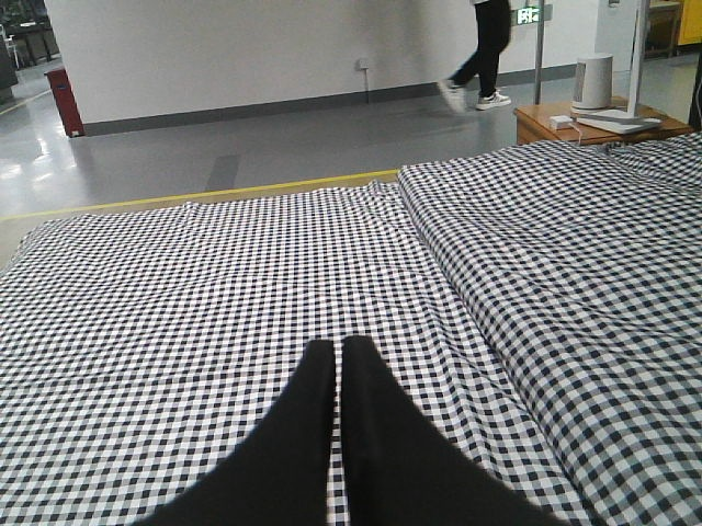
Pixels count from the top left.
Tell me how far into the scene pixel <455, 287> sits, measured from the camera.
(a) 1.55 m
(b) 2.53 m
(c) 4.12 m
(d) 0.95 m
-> d
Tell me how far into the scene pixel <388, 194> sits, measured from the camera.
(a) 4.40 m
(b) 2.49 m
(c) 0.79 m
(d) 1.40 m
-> d
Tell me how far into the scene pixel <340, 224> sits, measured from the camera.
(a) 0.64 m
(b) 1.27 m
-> b
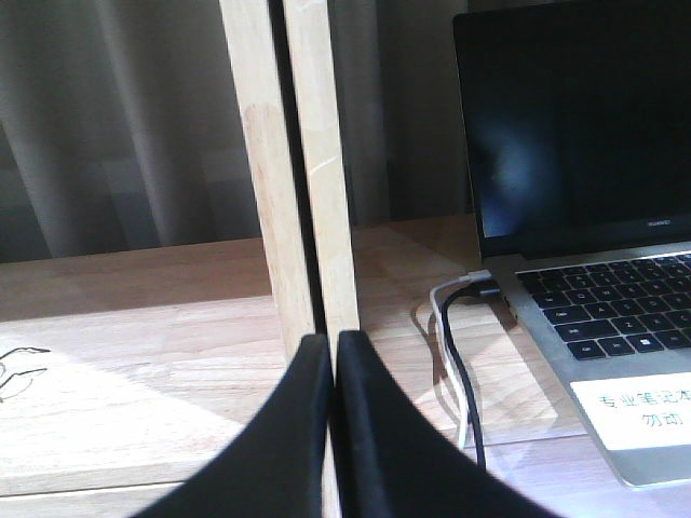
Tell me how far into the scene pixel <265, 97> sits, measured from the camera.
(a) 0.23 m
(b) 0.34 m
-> a
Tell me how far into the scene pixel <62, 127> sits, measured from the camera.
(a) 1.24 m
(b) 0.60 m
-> b
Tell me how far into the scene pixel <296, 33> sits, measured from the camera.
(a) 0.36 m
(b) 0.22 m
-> b
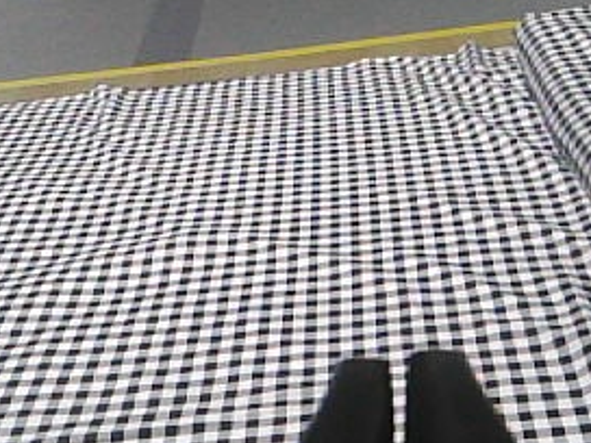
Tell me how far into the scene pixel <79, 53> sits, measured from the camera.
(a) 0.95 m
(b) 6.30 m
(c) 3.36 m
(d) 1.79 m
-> c
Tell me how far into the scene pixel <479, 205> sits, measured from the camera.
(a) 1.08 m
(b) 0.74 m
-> a
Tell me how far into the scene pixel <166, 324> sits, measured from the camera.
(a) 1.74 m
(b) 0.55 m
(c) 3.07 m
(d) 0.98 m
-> d
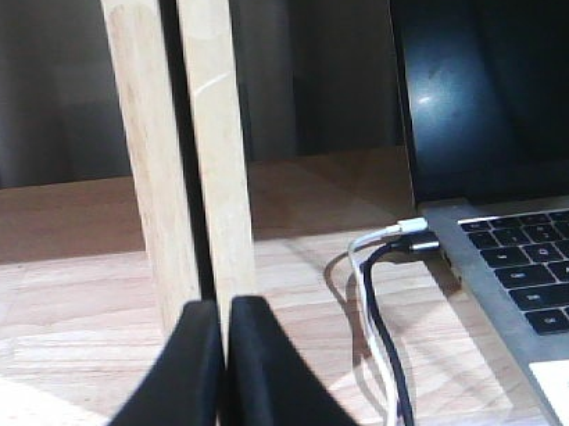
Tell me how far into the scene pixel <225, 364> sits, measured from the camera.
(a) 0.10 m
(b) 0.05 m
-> a
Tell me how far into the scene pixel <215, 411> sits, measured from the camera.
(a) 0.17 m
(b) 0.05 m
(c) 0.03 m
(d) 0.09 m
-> d
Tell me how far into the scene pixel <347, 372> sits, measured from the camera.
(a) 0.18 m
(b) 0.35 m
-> b
